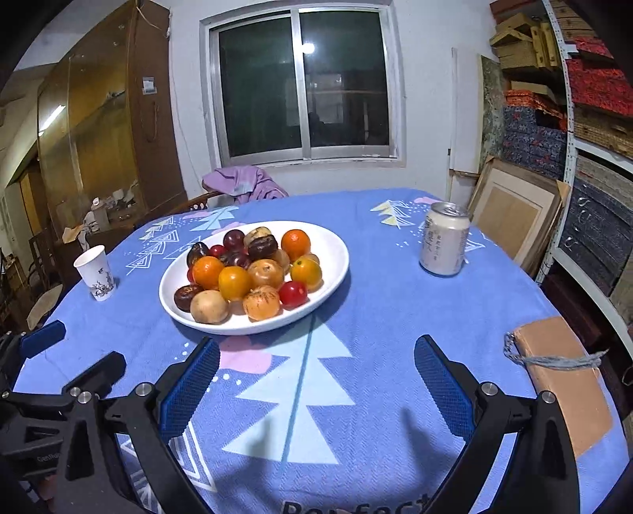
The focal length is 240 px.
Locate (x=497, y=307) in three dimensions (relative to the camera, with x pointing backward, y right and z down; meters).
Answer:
(-0.239, 0.220, 0.046)

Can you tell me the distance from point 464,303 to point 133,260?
2.017 ft

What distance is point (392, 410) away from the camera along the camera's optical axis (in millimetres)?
165

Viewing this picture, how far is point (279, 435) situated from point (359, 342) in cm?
11.8

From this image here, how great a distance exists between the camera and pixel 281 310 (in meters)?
0.262

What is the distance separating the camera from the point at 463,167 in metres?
1.213

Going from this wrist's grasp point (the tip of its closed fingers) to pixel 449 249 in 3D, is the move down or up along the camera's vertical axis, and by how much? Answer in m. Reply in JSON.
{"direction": "up", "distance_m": 0.063}

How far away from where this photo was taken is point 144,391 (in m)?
0.060

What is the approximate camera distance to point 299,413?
17.2 centimetres

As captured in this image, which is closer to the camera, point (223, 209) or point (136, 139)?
point (223, 209)

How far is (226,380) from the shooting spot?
0.199m

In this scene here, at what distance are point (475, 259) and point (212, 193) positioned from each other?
3.898 ft

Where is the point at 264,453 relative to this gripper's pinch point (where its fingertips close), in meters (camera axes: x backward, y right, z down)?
(-0.012, -0.042, 0.101)

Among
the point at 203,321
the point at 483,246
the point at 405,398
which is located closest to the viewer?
the point at 405,398

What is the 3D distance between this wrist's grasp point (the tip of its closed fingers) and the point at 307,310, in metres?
0.106

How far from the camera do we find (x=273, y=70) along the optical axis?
3.593 ft

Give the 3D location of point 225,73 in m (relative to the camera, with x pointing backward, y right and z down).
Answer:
(-1.097, -0.592, -1.256)

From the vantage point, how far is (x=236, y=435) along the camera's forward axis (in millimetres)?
153

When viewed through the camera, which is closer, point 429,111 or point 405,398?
point 405,398

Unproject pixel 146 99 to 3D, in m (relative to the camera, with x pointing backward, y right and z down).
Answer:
(-0.797, -0.906, -0.899)

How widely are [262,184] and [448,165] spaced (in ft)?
3.606

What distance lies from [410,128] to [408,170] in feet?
0.854

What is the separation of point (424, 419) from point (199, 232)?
0.534m

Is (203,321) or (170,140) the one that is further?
(170,140)

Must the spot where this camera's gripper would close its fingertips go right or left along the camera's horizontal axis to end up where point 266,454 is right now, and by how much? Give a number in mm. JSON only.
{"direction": "left", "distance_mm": 40}

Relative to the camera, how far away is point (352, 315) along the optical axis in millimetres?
265

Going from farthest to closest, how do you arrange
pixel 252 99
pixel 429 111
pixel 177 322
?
pixel 252 99, pixel 429 111, pixel 177 322
